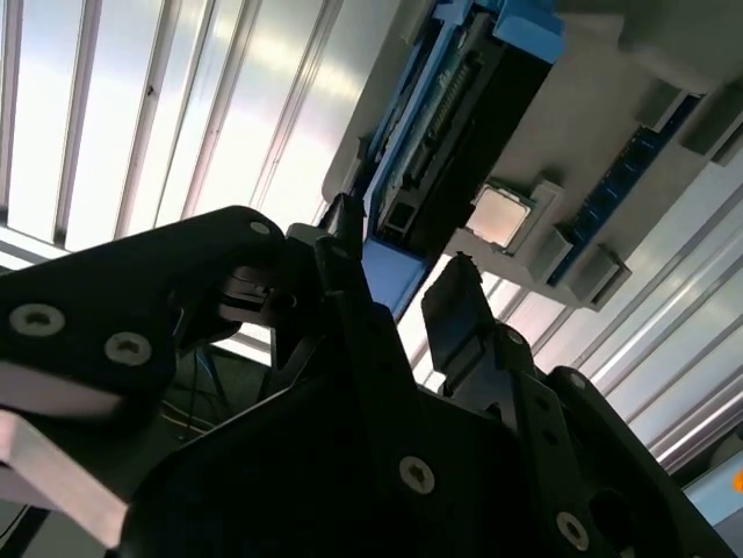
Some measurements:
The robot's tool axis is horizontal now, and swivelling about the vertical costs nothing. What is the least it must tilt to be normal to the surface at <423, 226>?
87°
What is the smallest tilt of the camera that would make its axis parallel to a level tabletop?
59°
